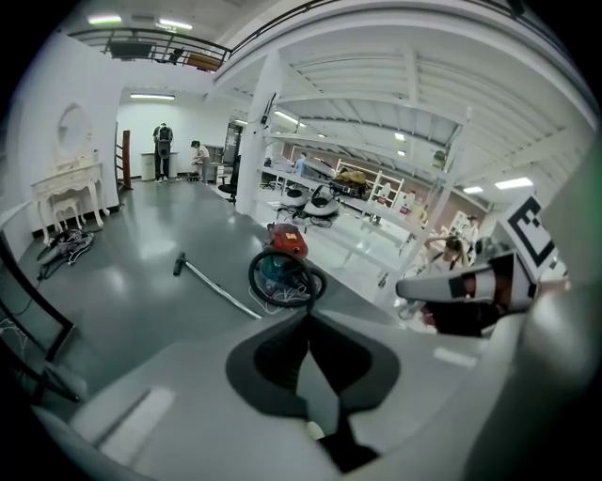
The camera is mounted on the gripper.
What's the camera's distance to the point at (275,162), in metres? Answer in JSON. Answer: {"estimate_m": 1.67}
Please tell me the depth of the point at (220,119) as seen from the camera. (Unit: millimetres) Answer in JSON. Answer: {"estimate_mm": 3357}
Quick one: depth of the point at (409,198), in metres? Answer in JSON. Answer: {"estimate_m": 0.91}
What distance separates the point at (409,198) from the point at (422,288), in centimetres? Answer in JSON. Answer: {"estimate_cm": 110}
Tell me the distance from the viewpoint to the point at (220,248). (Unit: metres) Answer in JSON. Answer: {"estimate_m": 1.25}
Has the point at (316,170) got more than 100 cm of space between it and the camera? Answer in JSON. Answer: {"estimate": true}
